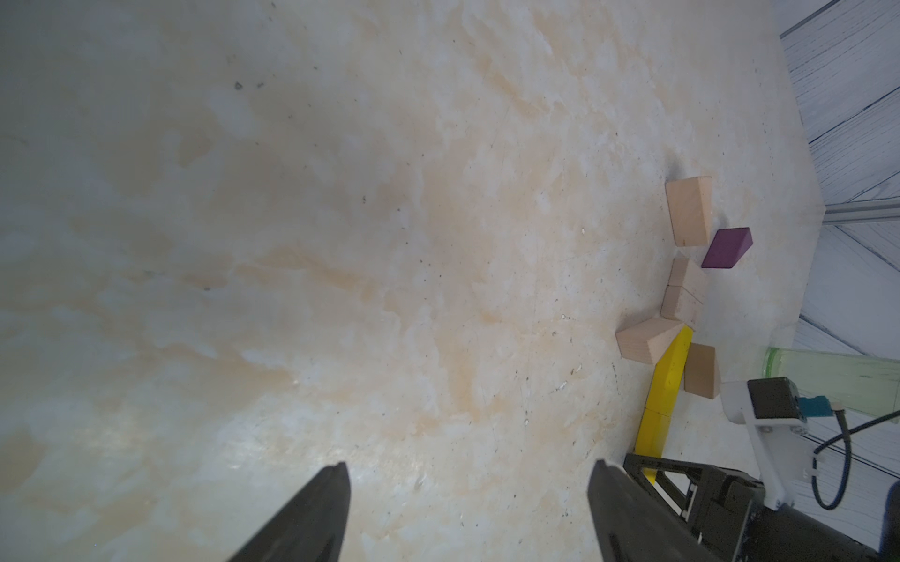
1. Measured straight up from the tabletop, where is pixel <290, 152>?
0.0 cm.
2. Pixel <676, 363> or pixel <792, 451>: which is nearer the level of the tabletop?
Pixel <676, 363>.
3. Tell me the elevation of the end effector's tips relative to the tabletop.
8.3 cm.
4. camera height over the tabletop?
15.7 cm.
